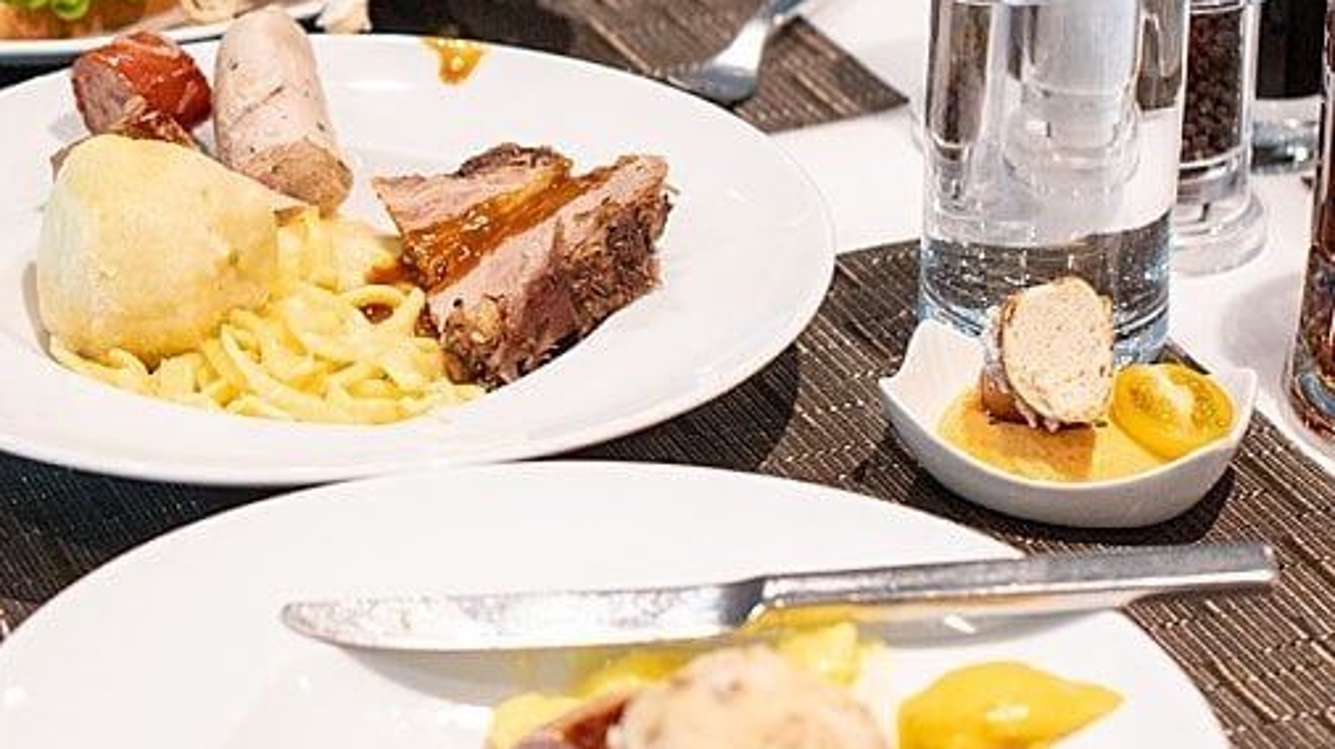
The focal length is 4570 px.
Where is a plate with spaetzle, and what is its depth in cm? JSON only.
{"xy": [310, 257], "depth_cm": 119.3}
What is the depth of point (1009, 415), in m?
1.098
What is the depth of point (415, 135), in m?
1.271
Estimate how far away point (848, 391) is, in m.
1.149
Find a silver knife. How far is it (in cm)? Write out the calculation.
Pixel: (787, 594)
Edge pixels: (291, 629), (1272, 568)
Size in pixels = √((1272 − 291)² + (629 − 568)²) = 983 px
Actual size ≈ 21.4 cm
Depth = focal length × actual size / size in pixels = 4570 × 21.4 / 983 = 99.5 cm
